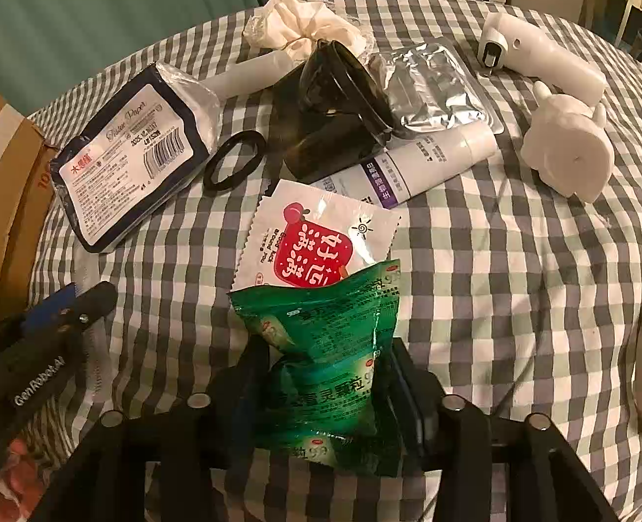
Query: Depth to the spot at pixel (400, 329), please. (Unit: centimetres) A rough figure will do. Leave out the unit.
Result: 11
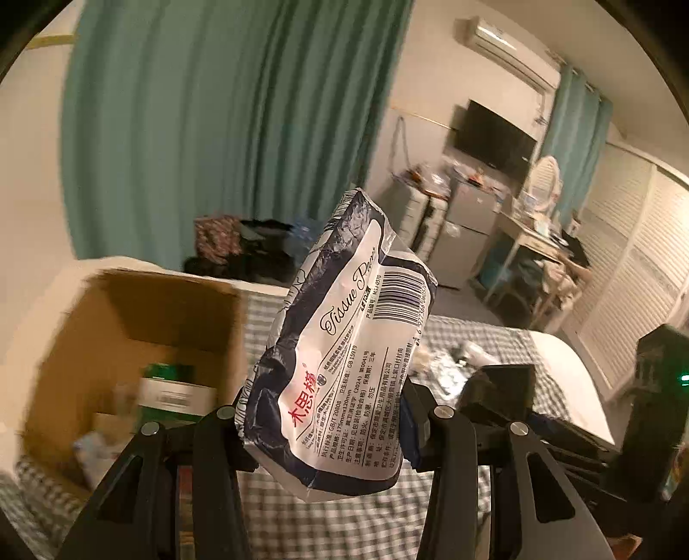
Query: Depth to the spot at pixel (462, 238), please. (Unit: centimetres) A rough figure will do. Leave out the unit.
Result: 159
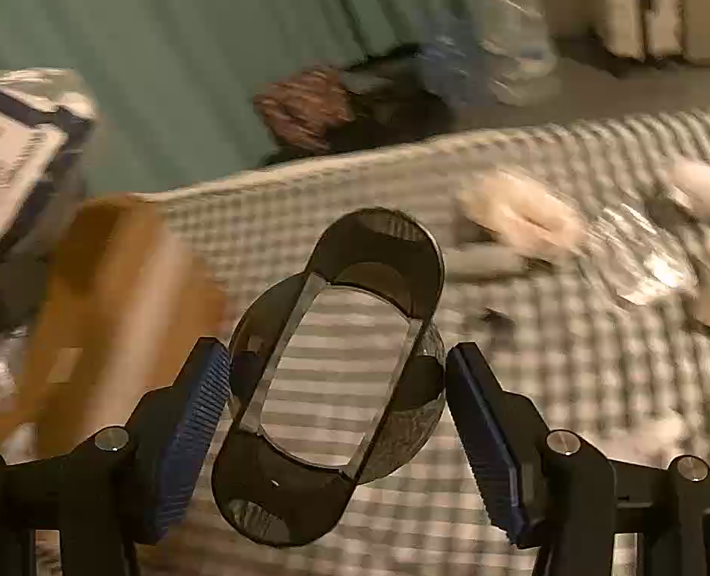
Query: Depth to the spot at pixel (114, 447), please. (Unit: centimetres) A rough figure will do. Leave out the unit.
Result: 7
